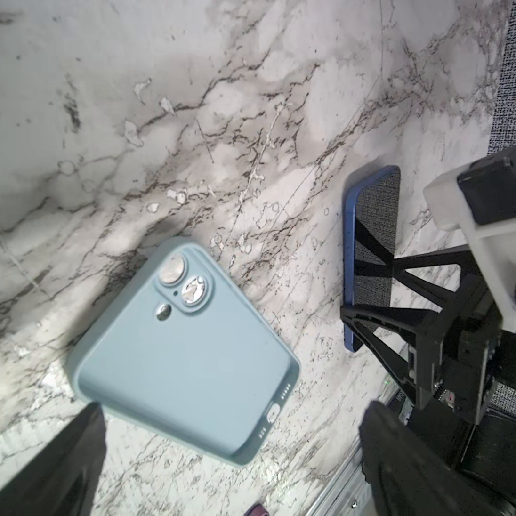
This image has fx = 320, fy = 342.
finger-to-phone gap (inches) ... 7.7
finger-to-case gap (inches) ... 2.9
